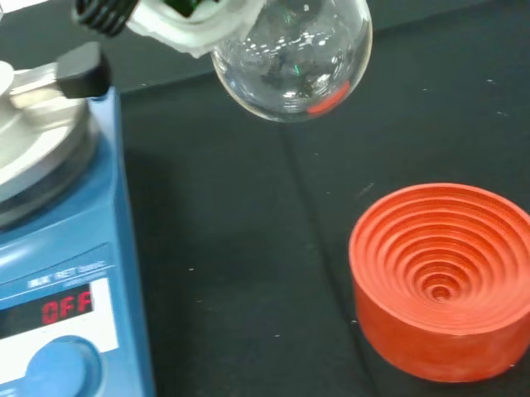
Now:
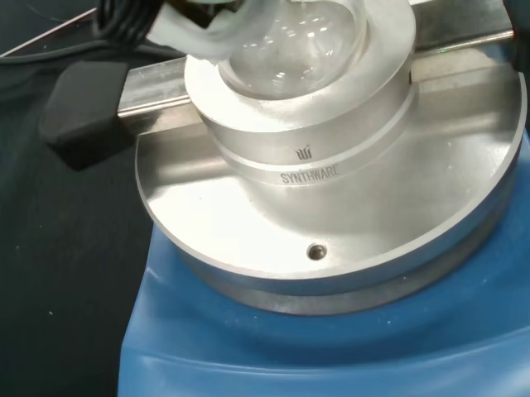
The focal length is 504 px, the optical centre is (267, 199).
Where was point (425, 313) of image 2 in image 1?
[37, 223]
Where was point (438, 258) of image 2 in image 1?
[36, 189]
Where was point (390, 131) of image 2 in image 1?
[8, 130]
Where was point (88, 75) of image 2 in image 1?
out of view
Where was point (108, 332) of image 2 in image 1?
out of view
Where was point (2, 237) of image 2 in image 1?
out of view
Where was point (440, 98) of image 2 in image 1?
[44, 115]
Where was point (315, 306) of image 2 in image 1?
out of view
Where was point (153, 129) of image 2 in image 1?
out of view
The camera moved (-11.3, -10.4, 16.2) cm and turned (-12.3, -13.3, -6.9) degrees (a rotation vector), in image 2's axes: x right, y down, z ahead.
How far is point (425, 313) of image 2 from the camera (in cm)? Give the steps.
In image 1: (37, 223)
Lens distortion: small
With the camera's turn undone = (37, 223) rotated by (12.3, 13.3, 6.9) degrees = (170, 96)
Disparity in x = 170 - 425 = -255 px
Pixels from centre = 170 - 267 = -97 px
Depth = (focal length * move right - pixels from centre * move ahead) / disparity = (504 * (-11.3) - (-97) * 16.2) / (-255) = (-5695.2 - (-1571.4)) / (-255) = -4123.8 / (-255) = 16.2 cm
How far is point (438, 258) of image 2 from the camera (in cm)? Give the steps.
In image 1: (36, 189)
Lens distortion: small
With the camera's turn undone = (36, 189) rotated by (12.3, 13.3, 6.9) degrees = (170, 63)
Disparity in x = 170 - 438 = -268 px
Pixels from centre = 170 - 267 = -97 px
Depth = (focal length * move right - pixels from centre * move ahead) / disparity = (504 * (-11.3) - (-97) * 16.2) / (-268) = (-5695.2 - (-1571.4)) / (-268) = -4123.8 / (-268) = 15.4 cm
